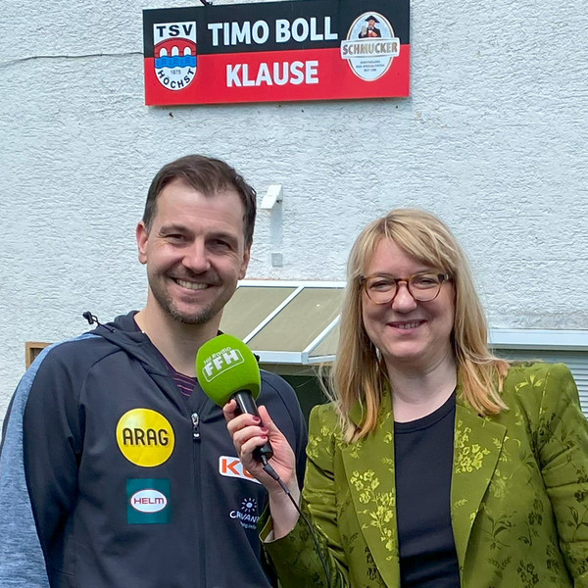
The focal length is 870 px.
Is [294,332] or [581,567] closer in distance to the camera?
[581,567]

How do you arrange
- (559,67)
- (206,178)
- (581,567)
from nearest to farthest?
1. (581,567)
2. (206,178)
3. (559,67)

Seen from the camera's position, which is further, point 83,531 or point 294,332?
point 294,332

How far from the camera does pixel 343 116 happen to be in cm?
727

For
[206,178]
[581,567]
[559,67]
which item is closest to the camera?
[581,567]

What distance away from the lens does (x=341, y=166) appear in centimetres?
727

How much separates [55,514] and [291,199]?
17.4ft

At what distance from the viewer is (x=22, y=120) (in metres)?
8.02

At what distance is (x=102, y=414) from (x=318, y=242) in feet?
16.7

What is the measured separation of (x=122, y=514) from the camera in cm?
233

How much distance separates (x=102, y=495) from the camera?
2.34 m

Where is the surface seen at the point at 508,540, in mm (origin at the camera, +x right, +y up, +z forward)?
(546, -628, 2213)

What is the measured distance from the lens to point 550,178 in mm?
6840

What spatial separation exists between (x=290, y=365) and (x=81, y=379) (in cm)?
435

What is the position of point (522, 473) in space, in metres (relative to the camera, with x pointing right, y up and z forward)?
(0.60, -0.47, 2.26)

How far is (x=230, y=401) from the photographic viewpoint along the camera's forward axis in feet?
7.30

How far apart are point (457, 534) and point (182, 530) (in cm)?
74

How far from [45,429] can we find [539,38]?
573cm

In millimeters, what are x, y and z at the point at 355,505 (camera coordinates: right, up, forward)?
(169, -581, 2391)

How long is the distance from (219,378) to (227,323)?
4.92 m

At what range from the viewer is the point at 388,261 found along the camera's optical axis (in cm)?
243

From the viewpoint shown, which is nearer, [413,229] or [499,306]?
[413,229]

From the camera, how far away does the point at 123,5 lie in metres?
7.75
